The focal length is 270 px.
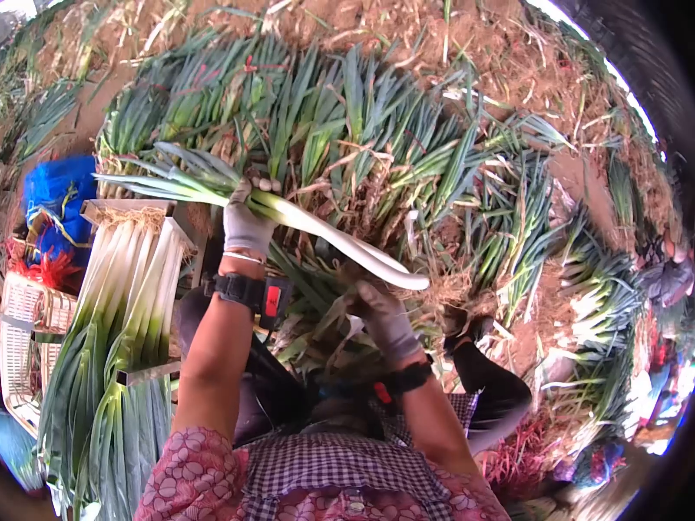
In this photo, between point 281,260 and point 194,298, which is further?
point 281,260

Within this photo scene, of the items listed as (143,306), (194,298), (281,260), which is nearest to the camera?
(194,298)

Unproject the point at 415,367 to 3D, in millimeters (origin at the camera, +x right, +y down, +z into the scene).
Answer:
(104, 157, 364)

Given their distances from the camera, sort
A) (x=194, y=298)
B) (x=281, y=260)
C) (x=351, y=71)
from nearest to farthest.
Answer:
1. (x=194, y=298)
2. (x=281, y=260)
3. (x=351, y=71)

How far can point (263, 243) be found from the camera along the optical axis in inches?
13.50

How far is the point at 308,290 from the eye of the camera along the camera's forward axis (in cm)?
66.3

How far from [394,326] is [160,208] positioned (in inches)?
20.95

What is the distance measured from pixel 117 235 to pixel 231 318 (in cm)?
43.9

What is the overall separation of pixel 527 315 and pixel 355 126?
3.112 ft

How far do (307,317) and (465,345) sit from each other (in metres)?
0.481

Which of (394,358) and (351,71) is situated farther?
(351,71)

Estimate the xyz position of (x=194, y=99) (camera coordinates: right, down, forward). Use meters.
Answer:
(-0.527, -0.582, 0.708)

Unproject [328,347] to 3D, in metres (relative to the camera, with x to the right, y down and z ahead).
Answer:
(-0.040, 0.199, 0.588)

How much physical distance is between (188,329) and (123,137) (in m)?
0.777

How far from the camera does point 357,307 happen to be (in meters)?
0.408

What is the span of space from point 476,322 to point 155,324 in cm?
88.8

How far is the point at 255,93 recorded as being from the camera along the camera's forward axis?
0.745 metres

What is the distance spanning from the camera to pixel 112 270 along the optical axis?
0.401m

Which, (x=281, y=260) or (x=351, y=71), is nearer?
(x=281, y=260)

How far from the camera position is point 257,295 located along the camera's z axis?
32.1cm

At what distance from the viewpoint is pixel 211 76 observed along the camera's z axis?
2.363 feet

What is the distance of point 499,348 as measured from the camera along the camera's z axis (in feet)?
2.691

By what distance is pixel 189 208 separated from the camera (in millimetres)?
720
